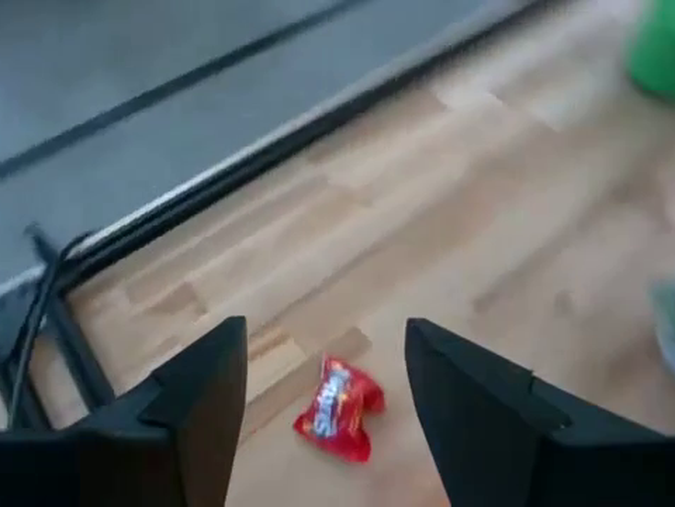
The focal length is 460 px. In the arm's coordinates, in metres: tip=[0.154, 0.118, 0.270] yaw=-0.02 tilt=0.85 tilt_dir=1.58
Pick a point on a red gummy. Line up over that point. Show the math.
Red gummy: at (328, 424)
Where the gripper would land: (311, 454)
Gap right in the picture ≈ 0.013 m
Gap up in the picture ≈ 0.019 m
Picture right, in the arm's axes = (cos(yaw), sin(yaw)) = (cos(-0.02), sin(-0.02)) = (1.000, -0.020)
Picture up, in the arm's axes = (-sin(yaw), cos(yaw)) = (0.020, 1.000)
Move = gap right × picture right + gap up × picture up = 0.013 × (1.000, -0.020) + 0.019 × (0.020, 1.000) = (0.013, 0.019) m
Target = tip + move = (0.154, 0.118) + (0.013, 0.019) = (0.167, 0.137) m
Length of the move = √(0.013² + 0.019²) = 0.023 m
Lined up before moving (within 0.02 m)? 0.023 ≥ 0.02, so no
